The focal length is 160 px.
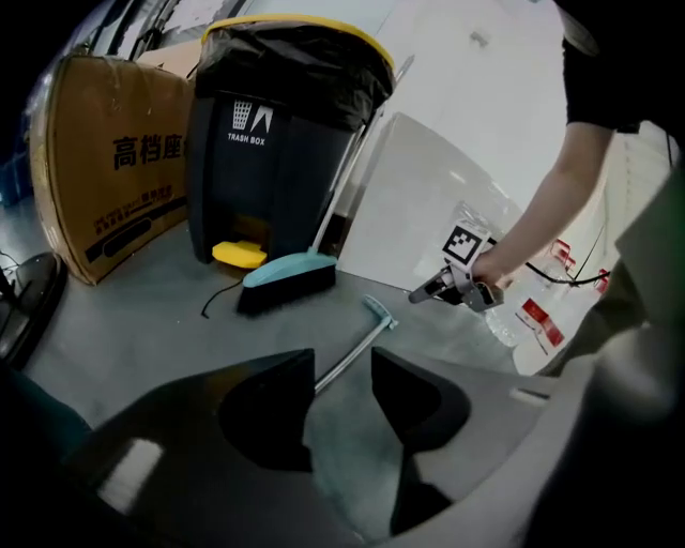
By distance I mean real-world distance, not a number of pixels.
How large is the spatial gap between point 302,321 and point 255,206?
25.3 cm

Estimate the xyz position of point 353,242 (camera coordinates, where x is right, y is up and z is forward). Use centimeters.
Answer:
(3.1, 9.4, 48.5)

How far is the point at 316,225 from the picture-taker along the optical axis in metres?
0.330

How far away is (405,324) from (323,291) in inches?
9.97

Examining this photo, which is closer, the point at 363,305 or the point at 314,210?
the point at 314,210

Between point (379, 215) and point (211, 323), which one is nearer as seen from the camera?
point (211, 323)

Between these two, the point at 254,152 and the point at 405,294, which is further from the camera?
the point at 405,294

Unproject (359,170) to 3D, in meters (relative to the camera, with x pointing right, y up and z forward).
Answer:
(0.055, 0.370, 0.523)

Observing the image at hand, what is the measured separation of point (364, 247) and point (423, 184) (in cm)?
25.0

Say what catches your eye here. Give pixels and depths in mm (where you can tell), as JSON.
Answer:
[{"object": "teal broom", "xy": [286, 282], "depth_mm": 317}, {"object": "handle", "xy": [362, 345], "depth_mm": 329}, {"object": "cardboard box", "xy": [117, 161]}]

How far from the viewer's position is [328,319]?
1.185 feet

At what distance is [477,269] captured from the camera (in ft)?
0.731

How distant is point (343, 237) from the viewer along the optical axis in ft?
1.860

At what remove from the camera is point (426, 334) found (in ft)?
1.428

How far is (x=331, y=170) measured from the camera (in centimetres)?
26.2

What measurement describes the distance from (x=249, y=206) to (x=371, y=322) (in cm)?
38.5

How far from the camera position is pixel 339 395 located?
0.759ft

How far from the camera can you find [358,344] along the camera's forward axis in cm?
33.4
